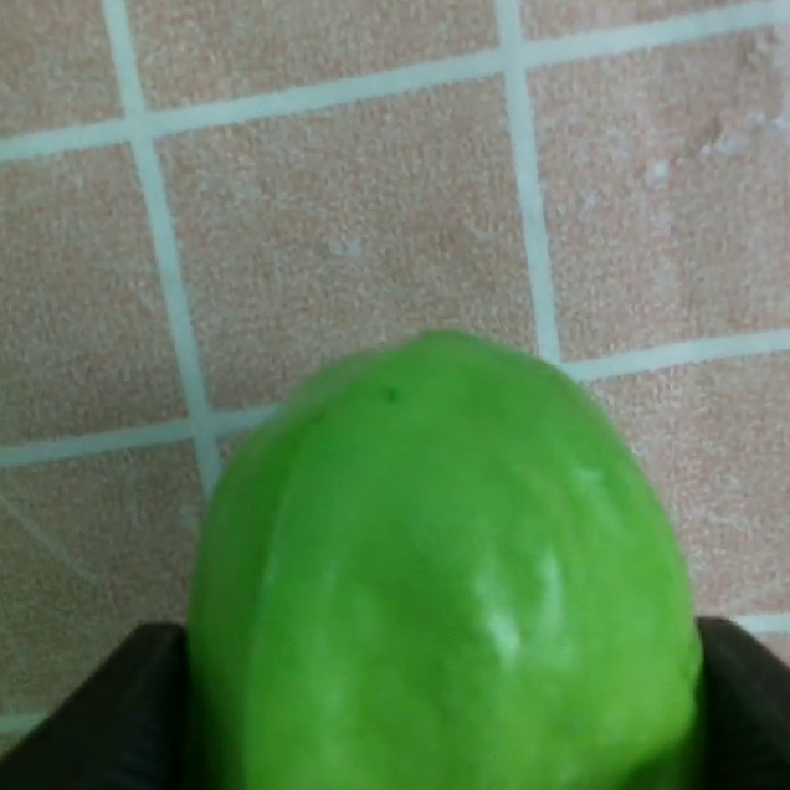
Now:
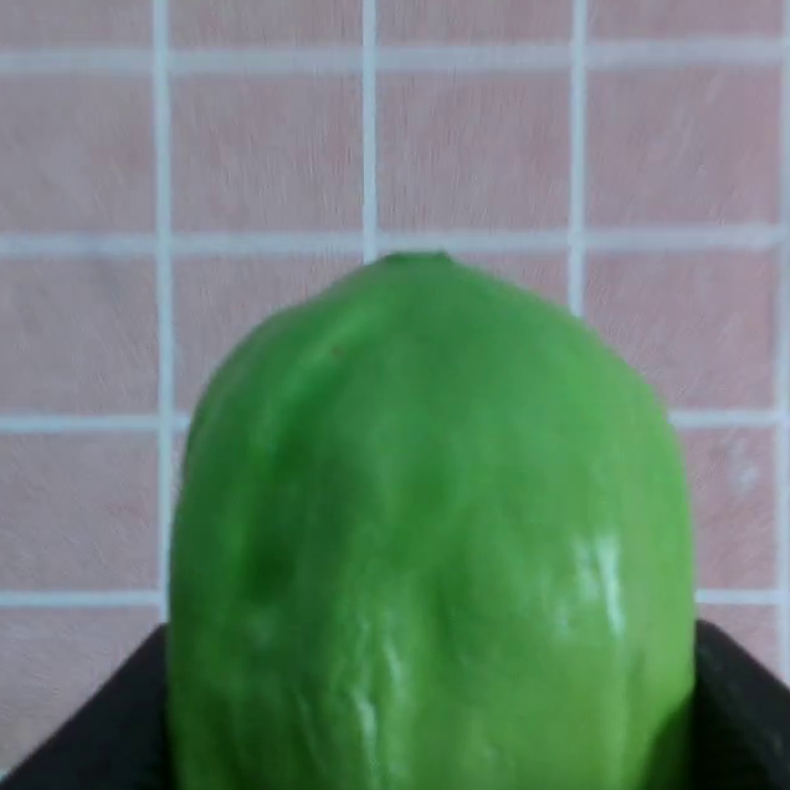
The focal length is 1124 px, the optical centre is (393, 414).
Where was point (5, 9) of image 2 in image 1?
out of view
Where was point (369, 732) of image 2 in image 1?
moved
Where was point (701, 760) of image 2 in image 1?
on the gripper
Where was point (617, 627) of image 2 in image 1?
moved
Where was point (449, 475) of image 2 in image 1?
moved
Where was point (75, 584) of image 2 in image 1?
out of view
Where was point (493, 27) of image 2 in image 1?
out of view
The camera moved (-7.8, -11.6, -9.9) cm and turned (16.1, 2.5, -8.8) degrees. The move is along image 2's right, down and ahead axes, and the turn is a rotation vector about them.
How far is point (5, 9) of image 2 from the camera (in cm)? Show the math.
Match in image 1: out of view, so can't triangulate
Depth ≈ 24.1 cm
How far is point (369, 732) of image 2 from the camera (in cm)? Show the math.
Match in image 1: it moved, so can't triangulate
Depth ≈ 8.2 cm
